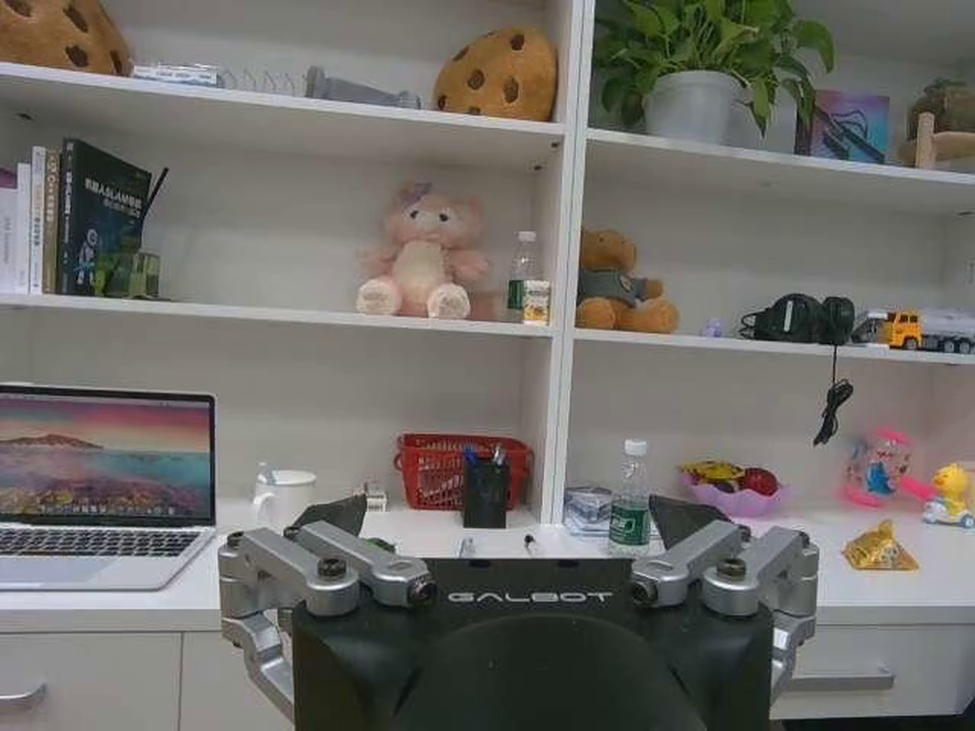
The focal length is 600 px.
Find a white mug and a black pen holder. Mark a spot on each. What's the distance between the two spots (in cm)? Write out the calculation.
White mug: at (282, 491), depth ≈ 83.8 cm
Black pen holder: at (485, 478), depth ≈ 99.4 cm
Offset in the image plane ≈ 28.6 cm
Depth offset = 99.4 - 83.8 = 15.6 cm
Total distance = sqrt(offset in the image plane^2 + depth offset^2) = sqrt(28.6^2 + 15.6^2) = 32.6 cm
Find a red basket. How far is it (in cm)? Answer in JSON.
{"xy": [431, 457], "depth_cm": 106.2}
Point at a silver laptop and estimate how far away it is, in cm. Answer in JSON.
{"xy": [107, 471], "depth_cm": 84.6}
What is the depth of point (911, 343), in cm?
124.1
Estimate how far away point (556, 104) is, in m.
1.074
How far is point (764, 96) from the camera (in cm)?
116.3
